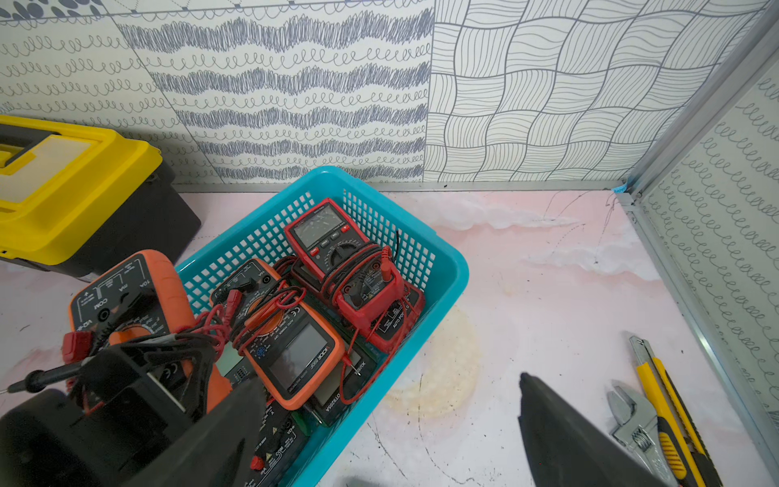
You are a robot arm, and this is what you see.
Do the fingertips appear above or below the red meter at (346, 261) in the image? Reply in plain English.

In the image, the fingertips are below the red meter at (346, 261).

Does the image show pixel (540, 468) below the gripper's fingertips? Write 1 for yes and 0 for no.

1.

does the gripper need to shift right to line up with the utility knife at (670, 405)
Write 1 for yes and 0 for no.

1

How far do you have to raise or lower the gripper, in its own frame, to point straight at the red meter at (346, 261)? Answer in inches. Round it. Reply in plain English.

The gripper's vertical error to the red meter at (346, 261), expressed in its own frame, is 3 inches down.

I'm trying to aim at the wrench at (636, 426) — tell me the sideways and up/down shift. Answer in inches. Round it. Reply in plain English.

Move the gripper 10 inches to the right and 8 inches down.

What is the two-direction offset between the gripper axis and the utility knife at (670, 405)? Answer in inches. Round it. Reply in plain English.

To line the gripper up with the utility knife at (670, 405) in its own frame, it should move 12 inches to the right and 8 inches down.

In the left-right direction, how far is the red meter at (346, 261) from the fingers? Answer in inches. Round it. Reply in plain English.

Estimate: 2 inches to the left.

